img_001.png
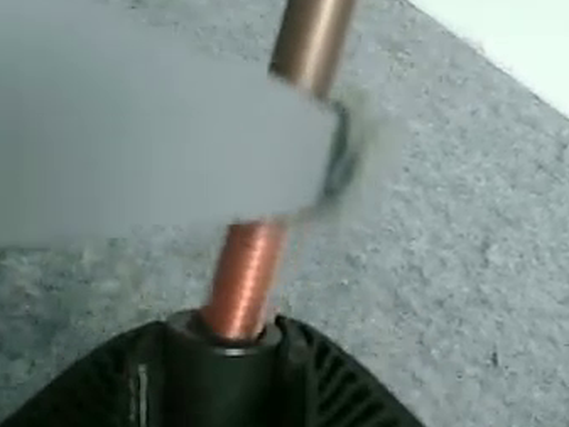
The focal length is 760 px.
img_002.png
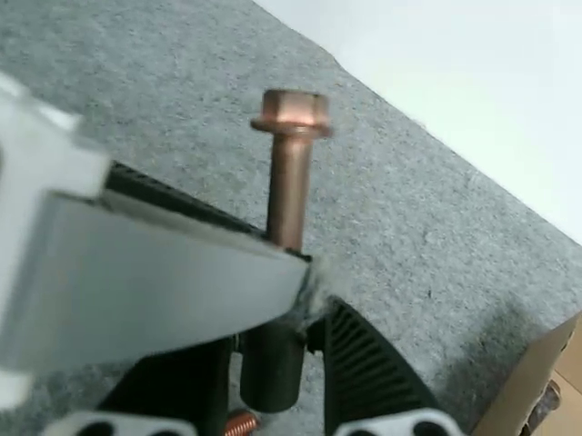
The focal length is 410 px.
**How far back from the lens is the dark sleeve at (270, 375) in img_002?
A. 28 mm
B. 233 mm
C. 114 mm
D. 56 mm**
C

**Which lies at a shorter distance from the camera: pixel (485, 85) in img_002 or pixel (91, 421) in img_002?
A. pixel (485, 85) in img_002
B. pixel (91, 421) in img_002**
B

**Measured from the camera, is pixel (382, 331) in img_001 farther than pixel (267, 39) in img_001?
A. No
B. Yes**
A

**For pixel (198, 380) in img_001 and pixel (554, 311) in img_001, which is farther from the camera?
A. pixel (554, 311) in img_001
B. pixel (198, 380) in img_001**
A

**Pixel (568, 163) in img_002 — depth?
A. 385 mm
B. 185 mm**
A

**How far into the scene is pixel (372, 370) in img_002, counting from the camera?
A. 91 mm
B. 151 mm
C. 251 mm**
A

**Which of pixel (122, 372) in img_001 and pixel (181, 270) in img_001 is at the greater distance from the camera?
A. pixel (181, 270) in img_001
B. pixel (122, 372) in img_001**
A

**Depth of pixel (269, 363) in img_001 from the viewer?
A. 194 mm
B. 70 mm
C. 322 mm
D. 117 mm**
D

